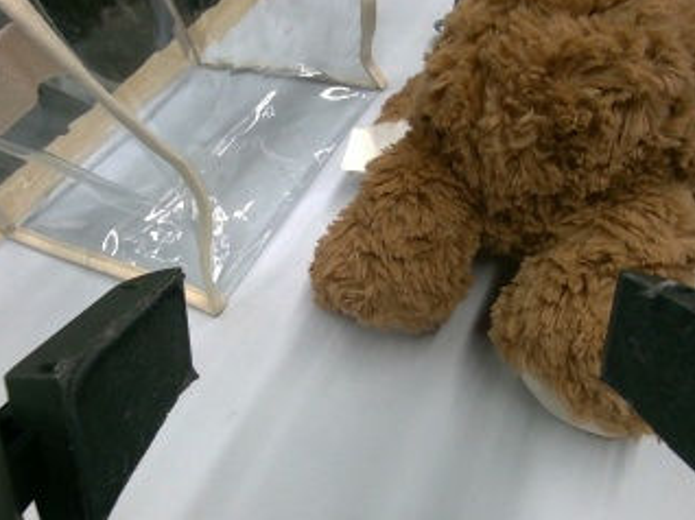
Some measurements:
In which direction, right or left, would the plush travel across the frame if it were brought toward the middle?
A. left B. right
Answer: A.
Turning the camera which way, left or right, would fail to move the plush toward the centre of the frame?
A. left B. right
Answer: A.
